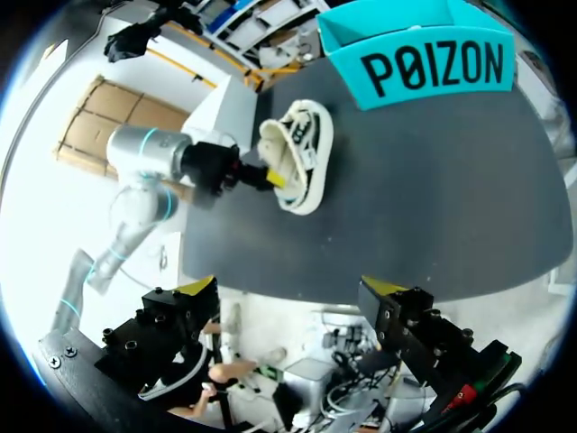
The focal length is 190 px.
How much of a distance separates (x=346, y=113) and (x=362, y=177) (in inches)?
6.47

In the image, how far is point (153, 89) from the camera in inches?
45.37

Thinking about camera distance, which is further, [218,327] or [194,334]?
[218,327]

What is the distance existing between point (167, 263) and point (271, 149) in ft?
4.22

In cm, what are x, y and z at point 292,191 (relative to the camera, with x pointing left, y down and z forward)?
(-0.6, -4.1, 35.1)

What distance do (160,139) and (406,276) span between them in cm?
46.2

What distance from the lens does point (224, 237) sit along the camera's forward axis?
528 mm

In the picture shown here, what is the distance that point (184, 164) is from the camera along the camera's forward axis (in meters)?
0.29

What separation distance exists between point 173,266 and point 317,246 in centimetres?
115.4

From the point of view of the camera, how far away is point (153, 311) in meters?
0.06

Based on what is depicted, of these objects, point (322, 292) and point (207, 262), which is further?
point (207, 262)

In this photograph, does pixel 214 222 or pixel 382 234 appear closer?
pixel 382 234

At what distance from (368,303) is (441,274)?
210 millimetres

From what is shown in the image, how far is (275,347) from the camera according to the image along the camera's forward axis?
1.17 metres

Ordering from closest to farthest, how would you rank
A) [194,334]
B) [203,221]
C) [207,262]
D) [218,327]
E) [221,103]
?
[194,334], [221,103], [207,262], [203,221], [218,327]

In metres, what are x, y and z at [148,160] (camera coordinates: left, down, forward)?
(0.253, -0.096, 0.266)

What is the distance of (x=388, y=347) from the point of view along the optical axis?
6.1cm

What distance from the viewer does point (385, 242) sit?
0.27 m

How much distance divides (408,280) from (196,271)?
2.091ft

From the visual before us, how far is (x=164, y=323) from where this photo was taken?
5.8 cm

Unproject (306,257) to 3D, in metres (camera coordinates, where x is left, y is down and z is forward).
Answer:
(-0.033, 0.080, 0.346)

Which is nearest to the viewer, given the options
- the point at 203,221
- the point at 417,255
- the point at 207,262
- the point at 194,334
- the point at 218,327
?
the point at 194,334

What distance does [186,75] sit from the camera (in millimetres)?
1440
